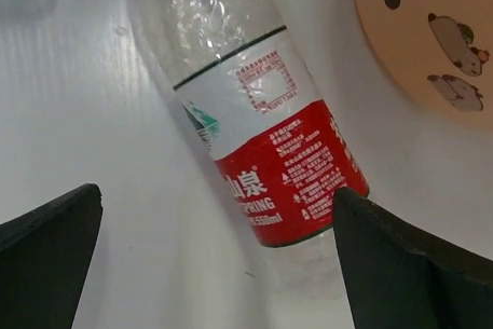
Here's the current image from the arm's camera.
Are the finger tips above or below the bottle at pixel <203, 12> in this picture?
Below.
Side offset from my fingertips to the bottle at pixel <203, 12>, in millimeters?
Left by 7 mm.
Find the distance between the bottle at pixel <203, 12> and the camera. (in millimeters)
186 mm.
